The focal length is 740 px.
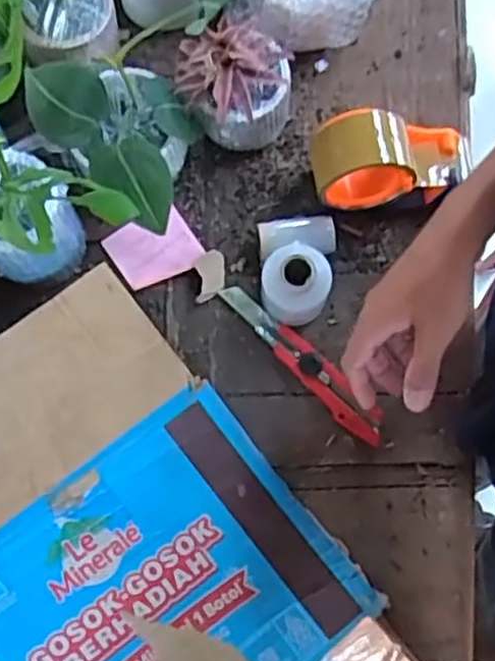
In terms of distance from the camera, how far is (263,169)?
2.399 ft

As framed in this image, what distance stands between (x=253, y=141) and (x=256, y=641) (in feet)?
1.470

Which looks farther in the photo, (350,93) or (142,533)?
(350,93)

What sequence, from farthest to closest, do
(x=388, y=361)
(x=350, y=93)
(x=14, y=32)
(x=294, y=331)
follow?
1. (x=350, y=93)
2. (x=294, y=331)
3. (x=388, y=361)
4. (x=14, y=32)

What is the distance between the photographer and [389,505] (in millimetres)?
635

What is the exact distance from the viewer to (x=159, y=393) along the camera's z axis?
639 millimetres

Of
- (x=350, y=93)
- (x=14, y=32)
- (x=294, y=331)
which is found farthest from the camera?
(x=350, y=93)

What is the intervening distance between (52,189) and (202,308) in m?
0.198

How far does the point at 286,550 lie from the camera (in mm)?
622

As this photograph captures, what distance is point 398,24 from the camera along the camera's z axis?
77.5 centimetres

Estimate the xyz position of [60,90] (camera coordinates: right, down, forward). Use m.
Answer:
(-0.148, -0.190, 0.611)

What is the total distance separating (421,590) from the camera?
0.617 m

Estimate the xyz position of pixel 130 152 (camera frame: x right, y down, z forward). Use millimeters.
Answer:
(-95, -145, 624)

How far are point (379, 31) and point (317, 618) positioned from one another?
0.574 metres

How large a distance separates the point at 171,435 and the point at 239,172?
0.268 m

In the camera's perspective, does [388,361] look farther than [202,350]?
No

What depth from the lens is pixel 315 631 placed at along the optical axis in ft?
1.952

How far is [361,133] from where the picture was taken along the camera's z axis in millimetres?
653

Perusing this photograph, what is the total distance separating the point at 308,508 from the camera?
63.3 centimetres

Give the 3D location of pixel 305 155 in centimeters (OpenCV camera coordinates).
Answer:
(5.6, -16.8, 73.3)

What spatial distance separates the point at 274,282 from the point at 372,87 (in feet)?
0.831

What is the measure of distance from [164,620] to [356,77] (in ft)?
1.796

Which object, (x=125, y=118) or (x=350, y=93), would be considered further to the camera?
(x=350, y=93)
